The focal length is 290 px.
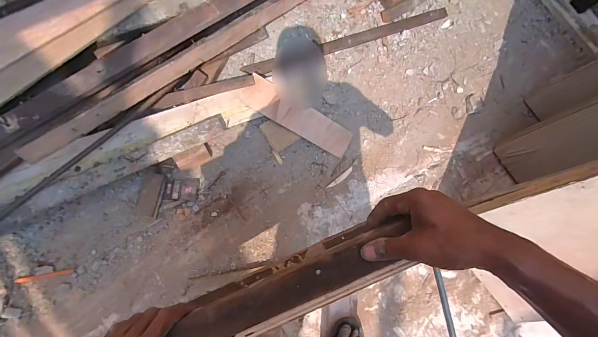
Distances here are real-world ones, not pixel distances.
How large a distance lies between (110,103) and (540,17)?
1593 mm

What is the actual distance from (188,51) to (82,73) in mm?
273

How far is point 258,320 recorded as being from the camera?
346mm

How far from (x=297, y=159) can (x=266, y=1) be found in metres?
0.509

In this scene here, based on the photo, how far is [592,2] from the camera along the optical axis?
42.43 inches

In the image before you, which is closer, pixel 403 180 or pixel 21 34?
pixel 21 34

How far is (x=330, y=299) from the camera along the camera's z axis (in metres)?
0.347

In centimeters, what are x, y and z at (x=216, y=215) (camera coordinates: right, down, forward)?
(-27.3, 15.4, 96.7)

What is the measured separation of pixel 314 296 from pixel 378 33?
1.038m

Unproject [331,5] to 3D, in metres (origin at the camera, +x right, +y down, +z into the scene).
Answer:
(0.119, -0.589, 1.061)

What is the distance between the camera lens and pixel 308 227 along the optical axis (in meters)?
1.002

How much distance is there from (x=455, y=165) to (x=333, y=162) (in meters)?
0.467

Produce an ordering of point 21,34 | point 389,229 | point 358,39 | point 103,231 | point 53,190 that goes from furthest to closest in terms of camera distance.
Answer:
point 358,39, point 103,231, point 53,190, point 21,34, point 389,229

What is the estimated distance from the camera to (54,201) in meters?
0.813

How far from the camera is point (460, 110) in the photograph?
1124 millimetres

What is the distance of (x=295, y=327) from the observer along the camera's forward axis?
0.948 m

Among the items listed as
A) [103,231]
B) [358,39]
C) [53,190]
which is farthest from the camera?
[358,39]

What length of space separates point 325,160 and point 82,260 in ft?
2.694

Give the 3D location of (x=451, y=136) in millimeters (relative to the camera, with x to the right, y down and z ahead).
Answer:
(585, -124, 1121)

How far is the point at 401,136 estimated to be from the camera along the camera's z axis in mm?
1093

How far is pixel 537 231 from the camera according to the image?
2.544ft

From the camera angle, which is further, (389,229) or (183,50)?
(183,50)

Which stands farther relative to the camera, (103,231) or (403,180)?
(403,180)
